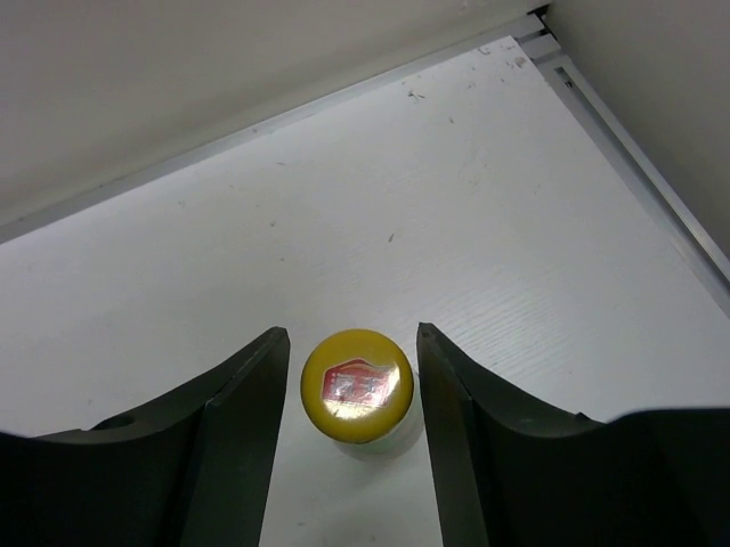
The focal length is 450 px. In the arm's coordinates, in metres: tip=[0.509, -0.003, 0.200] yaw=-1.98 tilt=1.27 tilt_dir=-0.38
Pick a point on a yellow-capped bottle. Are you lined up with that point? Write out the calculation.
Yellow-capped bottle: pixel (361, 399)
Where the gripper would land if lowered straight down: (351, 335)
Gap right in the image ~ 0.004 m
Gap up in the image ~ -0.022 m
Image right, in the arm's axes = (cos(yaw), sin(yaw)) = (cos(-1.98), sin(-1.98)) = (-0.398, -0.917)
Image up, in the arm's axes = (-sin(yaw), cos(yaw)) = (0.917, -0.398)
Move = gap right * image right + gap up * image up = 0.004 * (-0.398, -0.917) + (-0.022) * (0.917, -0.398) = (-0.022, 0.005) m
Target = tip + move = (0.509, -0.003) + (-0.022, 0.005) = (0.487, 0.002) m
Distance to move = sqrt((-0.022)**2 + 0.005**2) = 0.023 m
Lined up (within 0.02 m)? 0.023 >= 0.02, so no
